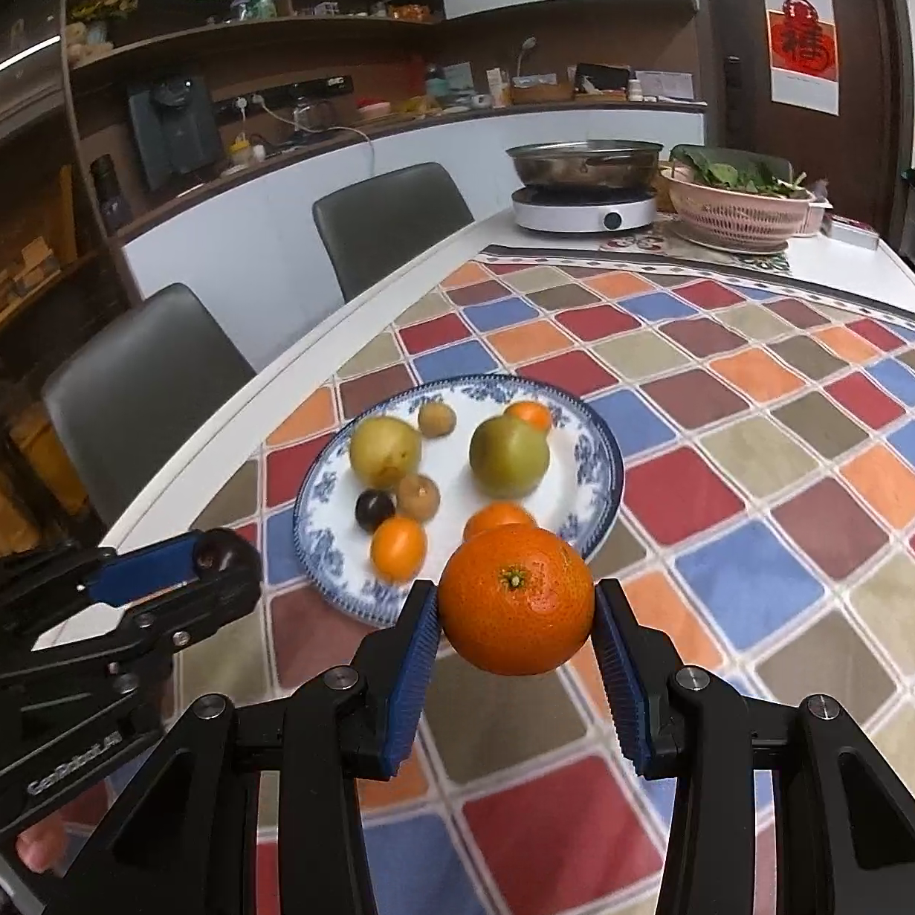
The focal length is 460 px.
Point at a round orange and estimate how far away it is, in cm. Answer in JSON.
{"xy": [398, 542], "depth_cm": 23.9}
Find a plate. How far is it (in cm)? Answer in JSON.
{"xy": [576, 498], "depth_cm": 26.9}
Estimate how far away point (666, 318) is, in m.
0.44
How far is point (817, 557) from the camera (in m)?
0.22
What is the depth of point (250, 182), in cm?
76.6
